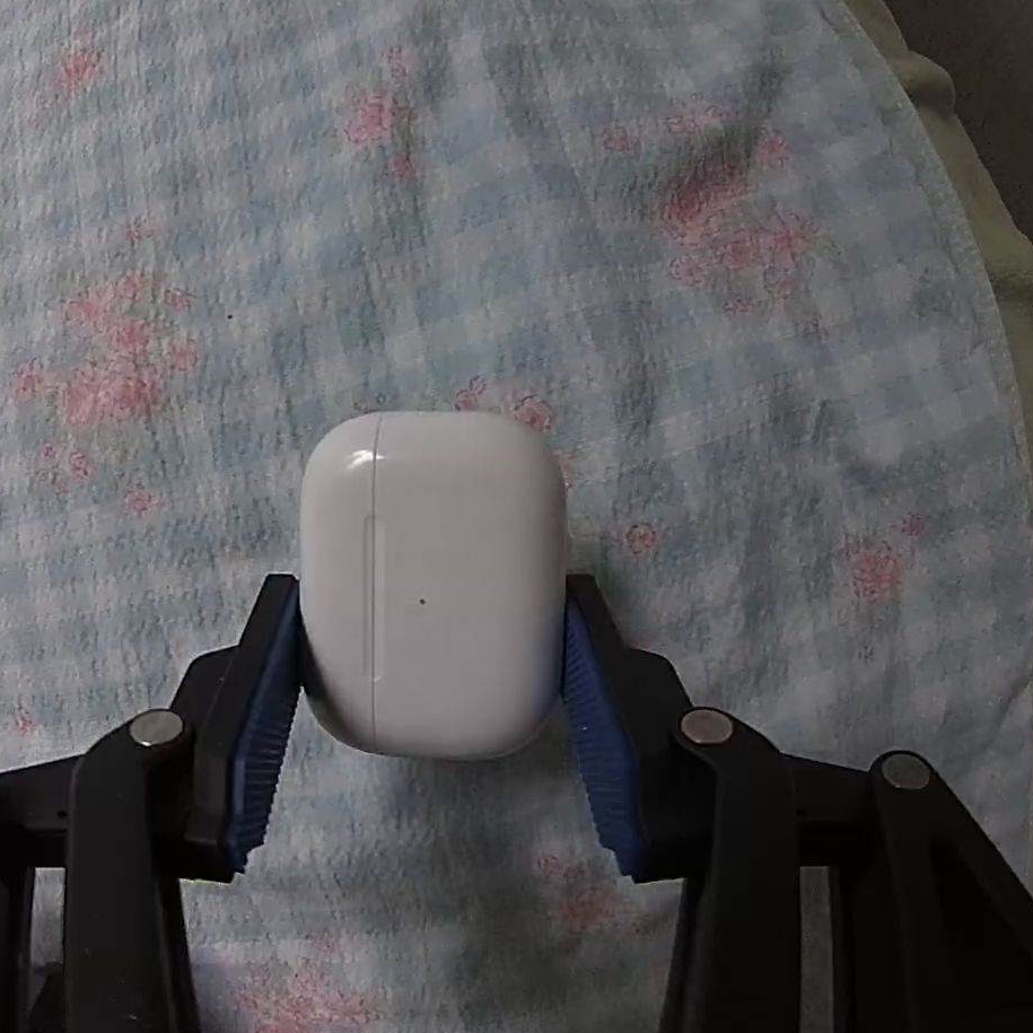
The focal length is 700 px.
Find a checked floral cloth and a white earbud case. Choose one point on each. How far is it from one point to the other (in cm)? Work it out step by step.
Checked floral cloth: pixel (221, 123), depth ≈ 16.7 cm
White earbud case: pixel (432, 594), depth ≈ 10.4 cm
Offset in the image plane ≈ 11.9 cm
Depth offset = 16.7 - 10.4 = 6.3 cm
Straight-line distance = sqrt(offset in the image plane^2 + depth offset^2) = sqrt(11.9^2 + 6.3^2) = 13.5 cm
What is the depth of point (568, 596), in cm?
11.2
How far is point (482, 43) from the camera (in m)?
0.163
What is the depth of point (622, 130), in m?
0.157
